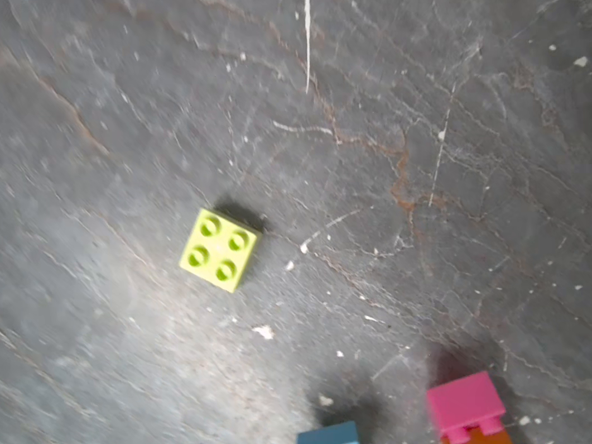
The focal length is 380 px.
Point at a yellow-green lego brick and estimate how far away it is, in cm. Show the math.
Pixel: (221, 243)
Endpoints: (205, 279), (231, 220)
Size in pixels = sqrt((231 - 205)^2 + (279 - 220)^2) = 64 px
Real size ≈ 3.2 cm
Distance from the camera = focal length * real size / size in pixels = 380 * 3.2 / 64 = 19.0 cm
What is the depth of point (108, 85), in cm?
21.0
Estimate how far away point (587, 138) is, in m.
0.198
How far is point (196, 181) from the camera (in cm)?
21.2
